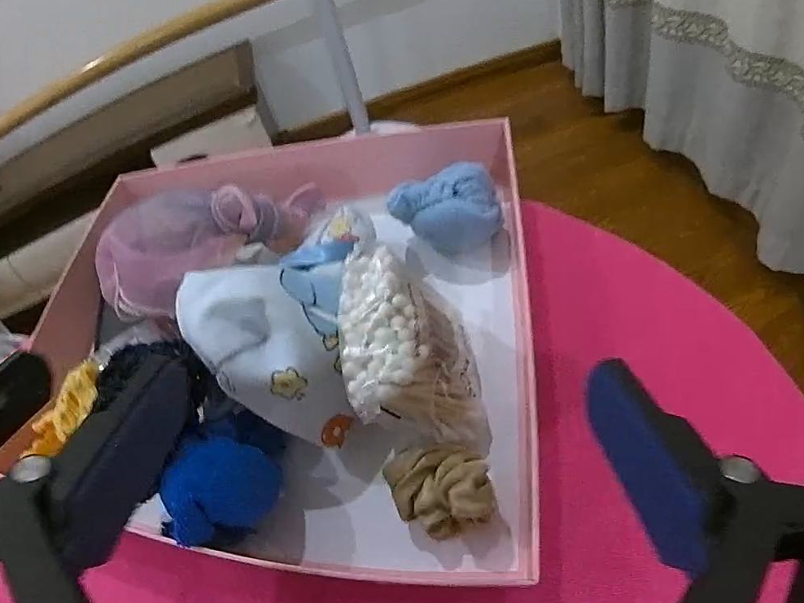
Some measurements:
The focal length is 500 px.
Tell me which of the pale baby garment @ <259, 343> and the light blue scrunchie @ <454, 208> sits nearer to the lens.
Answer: The pale baby garment
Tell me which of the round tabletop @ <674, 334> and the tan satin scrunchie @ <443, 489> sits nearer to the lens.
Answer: The tan satin scrunchie
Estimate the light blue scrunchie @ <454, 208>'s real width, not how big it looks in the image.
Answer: ~5.1 centimetres
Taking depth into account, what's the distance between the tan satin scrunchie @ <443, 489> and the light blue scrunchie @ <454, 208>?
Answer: ~14.4 centimetres
